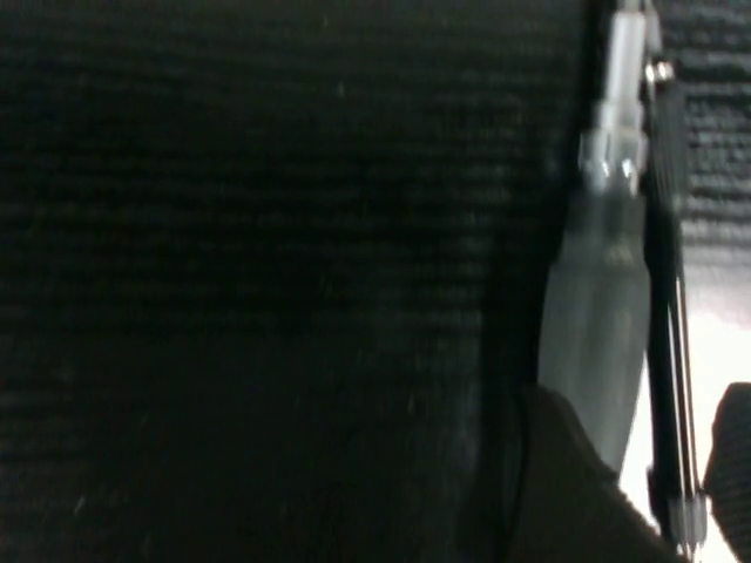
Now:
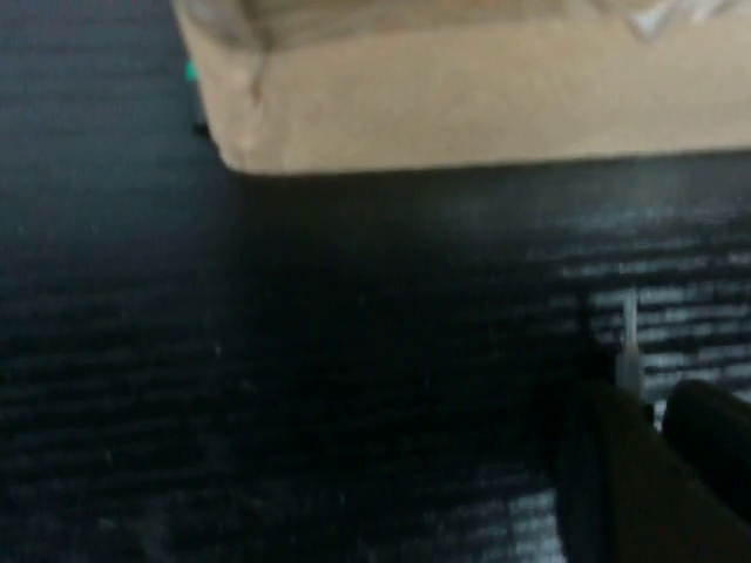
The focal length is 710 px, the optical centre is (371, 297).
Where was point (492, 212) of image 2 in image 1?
out of view
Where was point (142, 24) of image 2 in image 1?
out of view
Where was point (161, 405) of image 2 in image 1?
out of view
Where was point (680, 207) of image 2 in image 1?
out of view
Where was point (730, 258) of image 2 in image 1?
out of view
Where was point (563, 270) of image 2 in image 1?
out of view
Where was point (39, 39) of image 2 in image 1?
out of view
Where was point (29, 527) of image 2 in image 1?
out of view
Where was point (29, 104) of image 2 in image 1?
out of view
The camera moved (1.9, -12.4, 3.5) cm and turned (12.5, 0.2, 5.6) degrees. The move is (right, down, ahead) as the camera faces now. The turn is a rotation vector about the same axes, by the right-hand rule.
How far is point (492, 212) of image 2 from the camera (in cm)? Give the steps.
Same point in image 1: out of view, so can't triangulate
Depth by eye ≈ 13.8 cm
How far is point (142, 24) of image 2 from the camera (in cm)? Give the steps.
Same point in image 1: out of view, so can't triangulate
Depth by eye ≈ 13.0 cm
